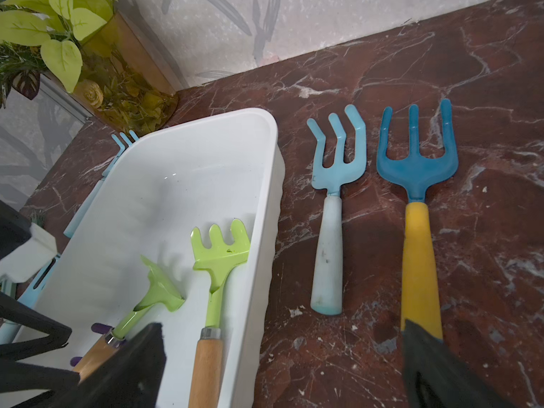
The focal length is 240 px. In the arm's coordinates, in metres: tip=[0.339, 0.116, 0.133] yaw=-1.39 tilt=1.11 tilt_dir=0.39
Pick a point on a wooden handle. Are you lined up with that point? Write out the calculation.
Wooden handle: at (206, 385)
Going straight down, the gripper lands at: (341, 355)
Offset right in the picture ≈ -0.106 m
Offset up in the picture ≈ -0.019 m
Picture right, in the arm's axes = (cos(yaw), sin(yaw)) = (cos(-1.39), sin(-1.39)) = (0.180, -0.984)
Picture up, in the arm's axes = (-sin(yaw), cos(yaw)) = (0.984, 0.180)
Move = offset right × picture right + offset up × picture up = -0.106 × (0.180, -0.984) + (-0.019) × (0.984, 0.180) = (-0.038, 0.101) m
New position = tip + move = (0.339, 0.116) + (-0.038, 0.101) = (0.301, 0.217) m
Distance to move = √((-0.038)² + 0.101²) = 0.108 m
Lined up (within 0.02 m)? 0.108 ≥ 0.02, so no
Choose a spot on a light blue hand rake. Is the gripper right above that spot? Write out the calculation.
Light blue hand rake: at (343, 172)
Going straight down, the gripper lands at: (341, 355)
Offset right in the picture ≈ 0.026 m
Offset up in the picture ≈ 0.158 m
Picture right, in the arm's axes = (cos(yaw), sin(yaw)) = (cos(-1.39), sin(-1.39)) = (0.180, -0.984)
Picture up, in the arm's axes = (-sin(yaw), cos(yaw)) = (0.984, 0.180)
Move = offset right × picture right + offset up × picture up = 0.026 × (0.180, -0.984) + 0.158 × (0.984, 0.180) = (0.160, 0.003) m
New position = tip + move = (0.339, 0.116) + (0.160, 0.003) = (0.499, 0.119) m
Distance to move = √(0.160² + 0.003²) = 0.160 m
Lined up (within 0.02 m)? 0.160 ≥ 0.02, so no
